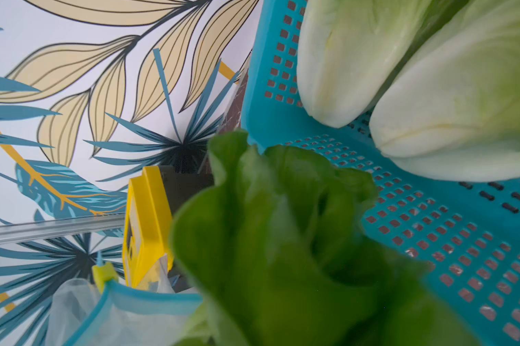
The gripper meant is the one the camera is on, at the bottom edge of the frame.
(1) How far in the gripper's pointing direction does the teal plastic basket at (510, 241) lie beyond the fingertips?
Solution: About 75 mm
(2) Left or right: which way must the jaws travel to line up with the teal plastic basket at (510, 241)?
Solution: Right
